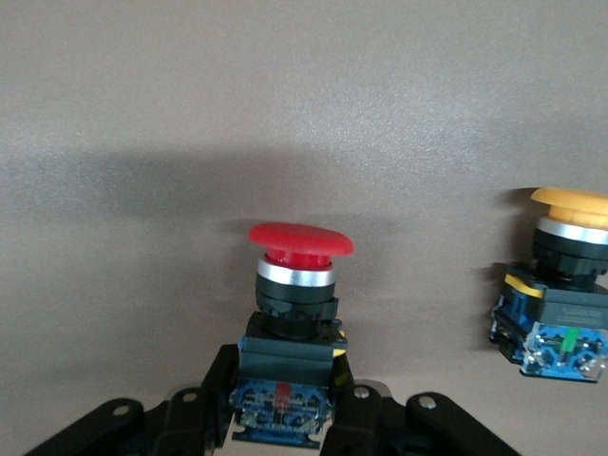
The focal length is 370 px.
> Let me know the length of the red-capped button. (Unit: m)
0.036 m.
